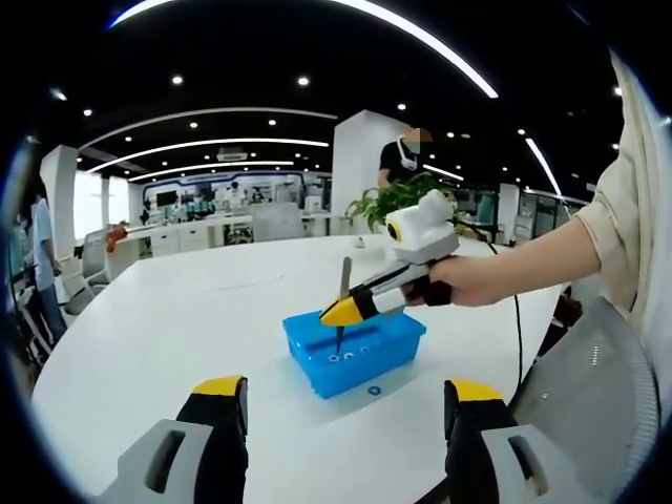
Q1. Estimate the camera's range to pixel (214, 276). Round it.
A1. 59 cm

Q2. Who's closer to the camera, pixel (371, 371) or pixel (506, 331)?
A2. pixel (371, 371)

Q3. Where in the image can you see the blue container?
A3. (363, 358)

